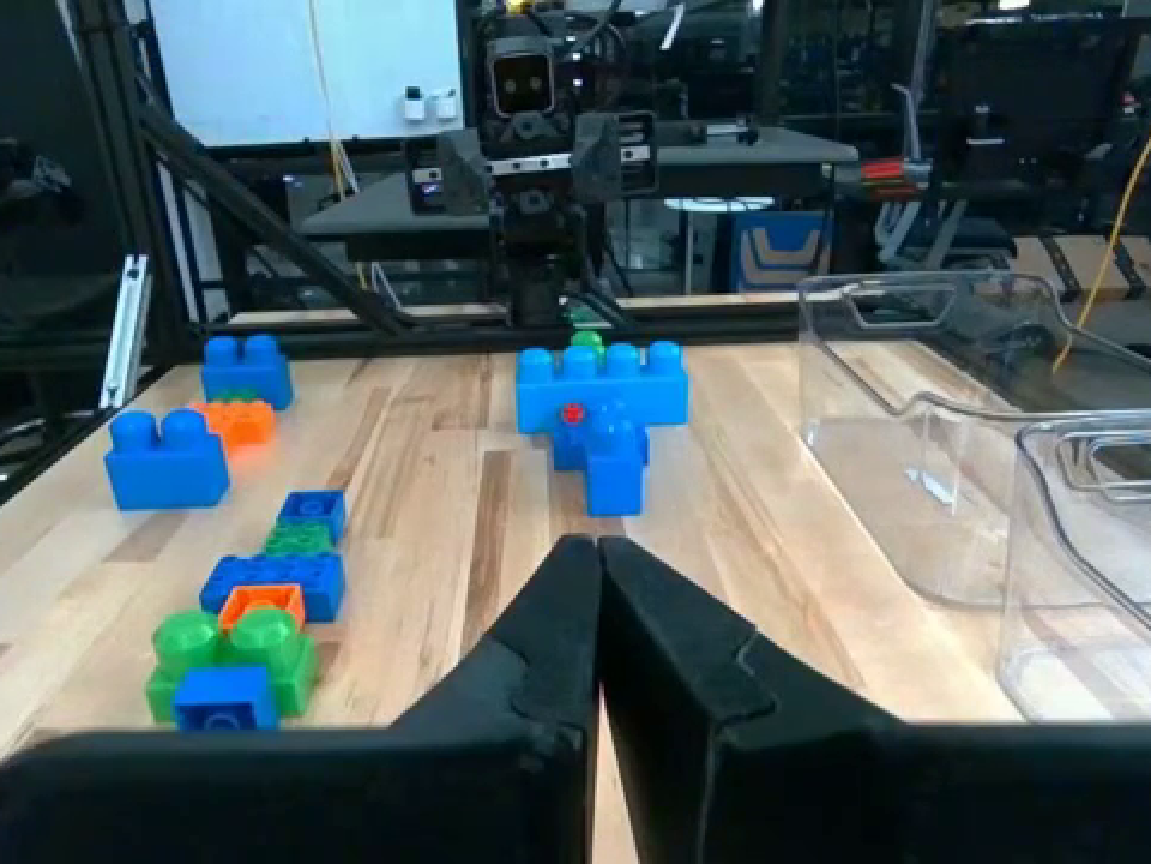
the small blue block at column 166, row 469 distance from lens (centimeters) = 48
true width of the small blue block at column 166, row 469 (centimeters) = 7
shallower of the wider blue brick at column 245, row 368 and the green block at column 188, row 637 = green block
